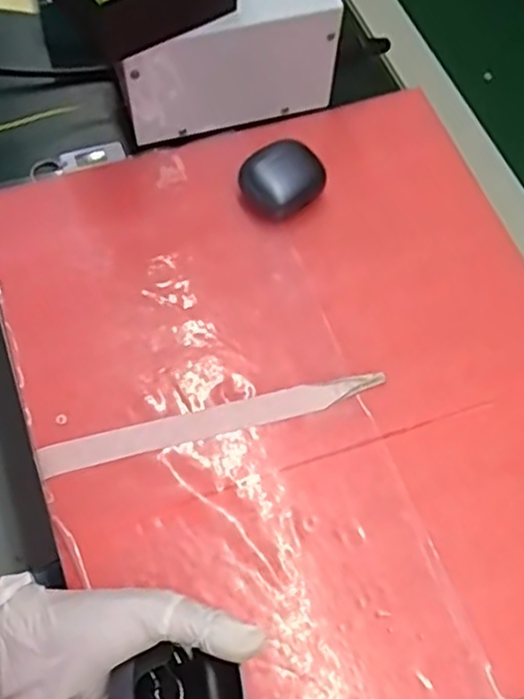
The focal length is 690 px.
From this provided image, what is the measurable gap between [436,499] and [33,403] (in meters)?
0.252

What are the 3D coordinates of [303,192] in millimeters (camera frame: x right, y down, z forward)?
(29, -108, 497)

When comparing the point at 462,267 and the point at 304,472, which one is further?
the point at 462,267

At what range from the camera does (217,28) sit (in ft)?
1.556

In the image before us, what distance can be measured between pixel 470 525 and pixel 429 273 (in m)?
0.179

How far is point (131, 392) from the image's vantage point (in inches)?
16.60

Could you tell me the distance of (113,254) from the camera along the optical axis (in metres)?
0.485

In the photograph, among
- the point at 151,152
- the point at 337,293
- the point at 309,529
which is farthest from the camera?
the point at 151,152

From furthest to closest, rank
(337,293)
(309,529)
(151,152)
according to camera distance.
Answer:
(151,152) → (337,293) → (309,529)

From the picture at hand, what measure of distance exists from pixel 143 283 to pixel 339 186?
0.517ft

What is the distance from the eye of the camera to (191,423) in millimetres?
418

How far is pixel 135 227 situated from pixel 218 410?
0.157 m

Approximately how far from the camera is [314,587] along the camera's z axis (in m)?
0.370

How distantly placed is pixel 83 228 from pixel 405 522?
0.300 meters

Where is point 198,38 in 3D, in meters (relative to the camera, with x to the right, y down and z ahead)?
(-0.042, -0.201, 0.473)

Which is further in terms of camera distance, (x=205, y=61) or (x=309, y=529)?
(x=205, y=61)

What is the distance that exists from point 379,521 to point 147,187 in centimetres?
29.2

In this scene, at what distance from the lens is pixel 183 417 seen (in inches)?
16.49

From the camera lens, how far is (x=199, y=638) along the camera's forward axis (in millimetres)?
293

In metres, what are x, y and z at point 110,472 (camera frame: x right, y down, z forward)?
(-0.090, 0.075, 0.399)

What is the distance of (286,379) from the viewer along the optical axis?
43.6 cm

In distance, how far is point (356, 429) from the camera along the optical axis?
422 millimetres
